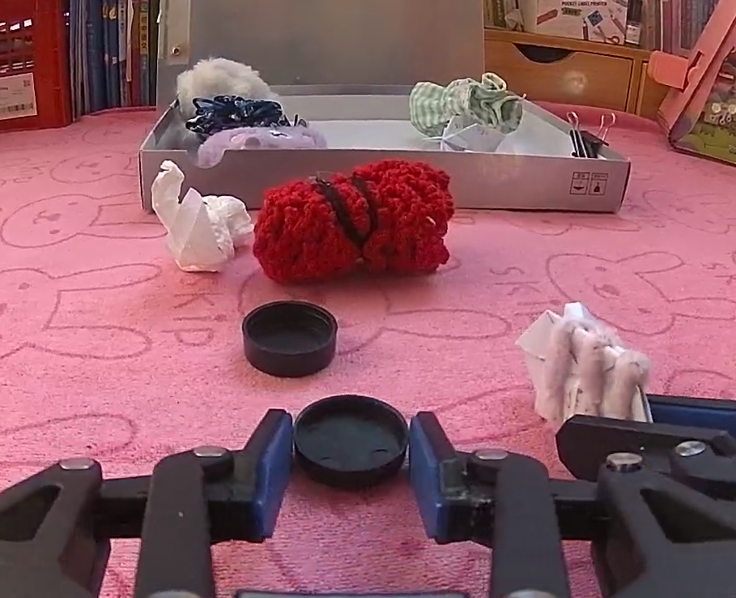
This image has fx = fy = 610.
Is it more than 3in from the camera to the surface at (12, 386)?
Yes

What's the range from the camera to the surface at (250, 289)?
25.9cm or so.

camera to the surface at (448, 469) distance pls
Somewhere near 11.2cm.

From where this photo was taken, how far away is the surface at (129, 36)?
Close to 52.3cm.

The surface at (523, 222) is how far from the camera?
34.4cm, roughly.

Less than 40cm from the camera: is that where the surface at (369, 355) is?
Yes

